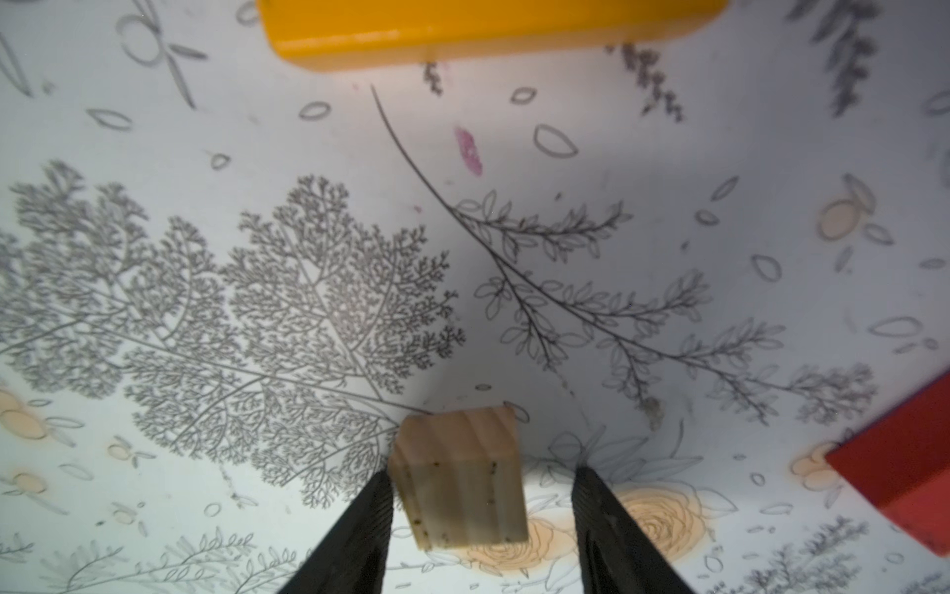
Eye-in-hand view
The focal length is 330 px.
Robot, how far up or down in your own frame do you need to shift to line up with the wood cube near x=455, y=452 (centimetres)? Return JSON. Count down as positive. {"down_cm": -2.2}
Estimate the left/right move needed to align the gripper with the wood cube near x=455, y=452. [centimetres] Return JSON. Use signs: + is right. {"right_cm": -0.6}
